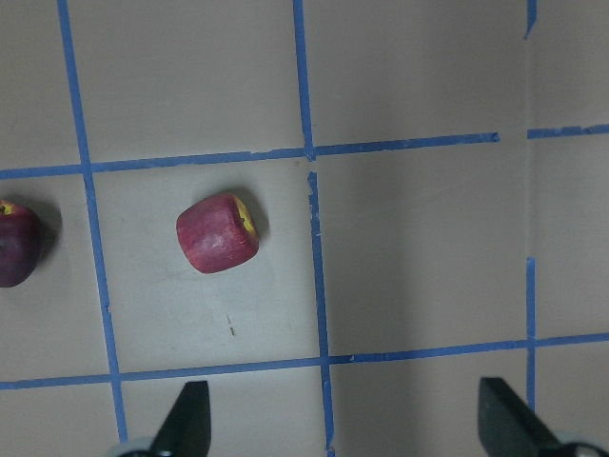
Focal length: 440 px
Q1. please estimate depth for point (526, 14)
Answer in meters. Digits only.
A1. 0.458

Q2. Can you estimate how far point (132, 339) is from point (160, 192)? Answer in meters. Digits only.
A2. 0.170

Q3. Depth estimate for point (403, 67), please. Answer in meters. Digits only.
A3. 0.463

